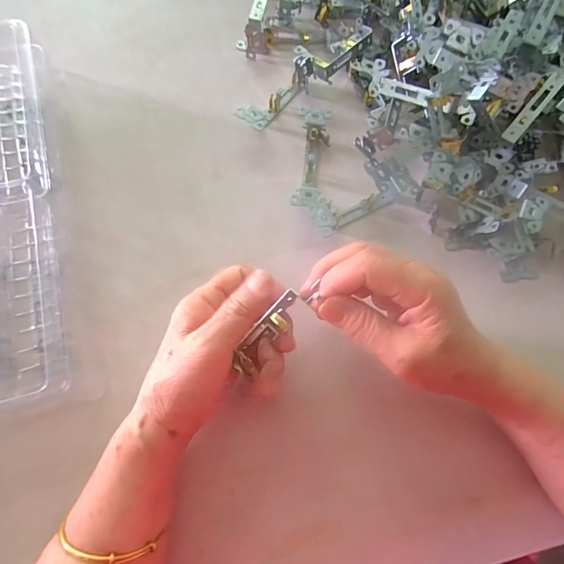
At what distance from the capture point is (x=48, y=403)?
31.1 cm

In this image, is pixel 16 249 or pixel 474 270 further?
pixel 474 270

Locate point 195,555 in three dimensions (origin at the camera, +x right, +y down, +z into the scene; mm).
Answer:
(-65, 206, 293)

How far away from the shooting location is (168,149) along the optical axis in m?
0.384

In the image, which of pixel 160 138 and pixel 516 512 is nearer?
pixel 516 512

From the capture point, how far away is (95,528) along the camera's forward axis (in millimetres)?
241

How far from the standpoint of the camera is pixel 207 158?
0.382 metres

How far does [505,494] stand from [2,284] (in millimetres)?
441

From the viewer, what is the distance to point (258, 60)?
419 mm

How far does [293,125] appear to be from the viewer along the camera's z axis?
1.309ft

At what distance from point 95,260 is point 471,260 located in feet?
1.132

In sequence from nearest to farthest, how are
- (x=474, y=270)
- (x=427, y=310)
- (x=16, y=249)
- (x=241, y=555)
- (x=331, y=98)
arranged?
(x=427, y=310)
(x=241, y=555)
(x=16, y=249)
(x=474, y=270)
(x=331, y=98)

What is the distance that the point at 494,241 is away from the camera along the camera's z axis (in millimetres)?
355

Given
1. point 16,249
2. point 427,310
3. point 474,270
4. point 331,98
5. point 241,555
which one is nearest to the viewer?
point 427,310

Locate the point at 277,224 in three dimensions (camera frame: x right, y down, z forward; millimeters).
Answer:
(-4, -55, 372)

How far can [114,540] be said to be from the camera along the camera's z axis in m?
0.243

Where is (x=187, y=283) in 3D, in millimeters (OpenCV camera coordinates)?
(-86, 1, 353)

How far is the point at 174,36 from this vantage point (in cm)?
41.9

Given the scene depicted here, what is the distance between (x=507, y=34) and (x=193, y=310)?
1.163 feet

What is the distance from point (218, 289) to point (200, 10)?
0.338 m

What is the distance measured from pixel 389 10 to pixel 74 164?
35.0 cm

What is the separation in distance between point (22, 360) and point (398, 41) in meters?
0.435

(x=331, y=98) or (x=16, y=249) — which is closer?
(x=16, y=249)
